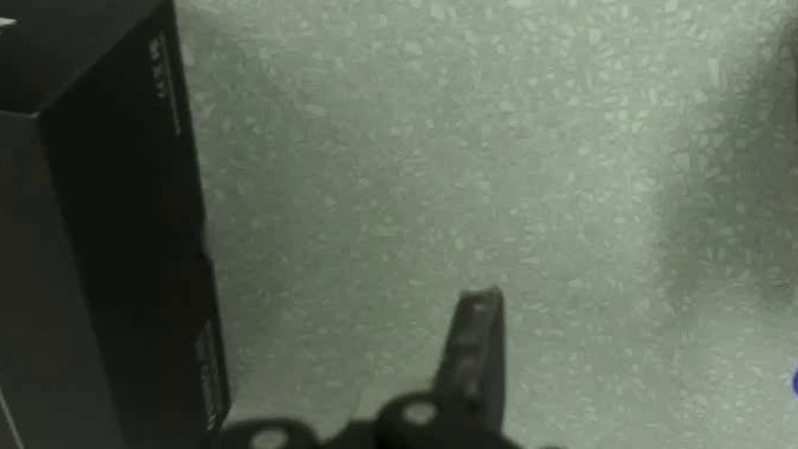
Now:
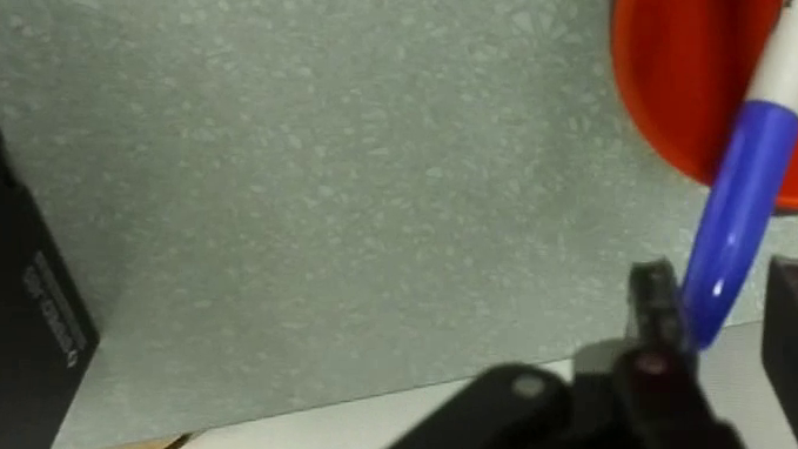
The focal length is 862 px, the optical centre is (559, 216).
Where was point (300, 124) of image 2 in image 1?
[467, 229]
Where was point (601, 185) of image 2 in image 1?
[722, 309]
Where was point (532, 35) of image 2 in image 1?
[688, 173]
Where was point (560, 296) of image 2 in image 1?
[664, 409]
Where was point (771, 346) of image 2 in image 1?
moved
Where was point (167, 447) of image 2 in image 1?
out of view
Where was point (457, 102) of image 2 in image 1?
[610, 224]
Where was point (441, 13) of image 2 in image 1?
[613, 147]
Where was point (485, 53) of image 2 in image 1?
[644, 184]
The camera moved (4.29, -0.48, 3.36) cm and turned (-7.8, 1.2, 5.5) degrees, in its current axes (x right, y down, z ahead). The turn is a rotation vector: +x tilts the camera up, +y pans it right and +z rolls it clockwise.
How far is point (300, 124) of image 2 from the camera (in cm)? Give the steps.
In image 1: (467, 229)
Lens distortion: small
Corrected for the turn = (467, 229) rotated by (7.8, -1.2, -5.5) degrees = (444, 121)
Parallax in x = 444 - 300 = 144 px
Pixels from centre = 444 - 559 = -115 px
Depth = (focal length * move right - pixels from centre * move ahead) / parallax = (862 * 4.29 - (-115) * 3.36) / 144 = (3697.98 - (-386.4)) / 144 = 4084.38 / 144 = 28.4 cm
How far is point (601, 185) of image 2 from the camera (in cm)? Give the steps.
In image 1: (722, 309)
Lens distortion: small
Corrected for the turn = (722, 309) rotated by (7.8, -1.2, -5.5) degrees = (705, 176)
Parallax in x = 705 - 601 = 104 px
Pixels from centre = 705 - 559 = 146 px
Depth = (focal length * move right - pixels from centre * move ahead) / parallax = (862 * 4.29 - 146 * 3.36) / 104 = (3697.98 - 490.56) / 104 = 3207.42 / 104 = 30.8 cm
